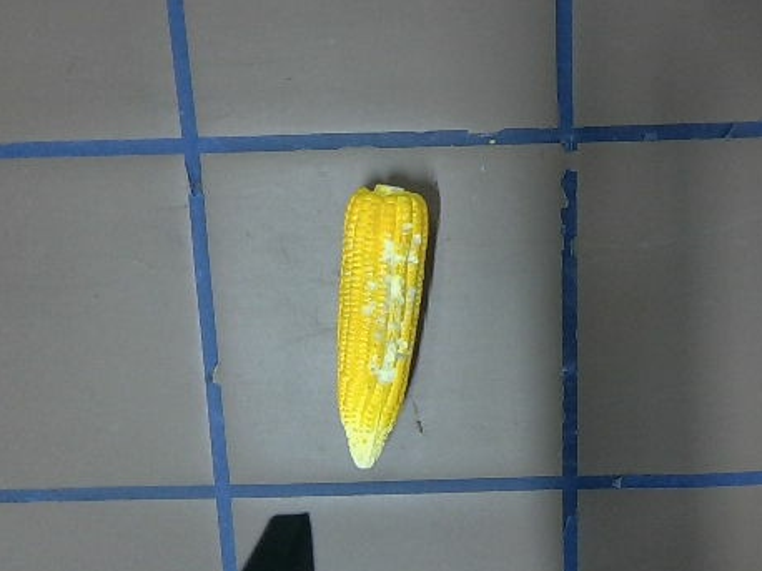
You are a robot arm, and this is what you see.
1. How far would my fingertips travel in a straight line to get to the corn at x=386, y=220? Roughly is fine. Don't use digits.
Thirty-two centimetres.
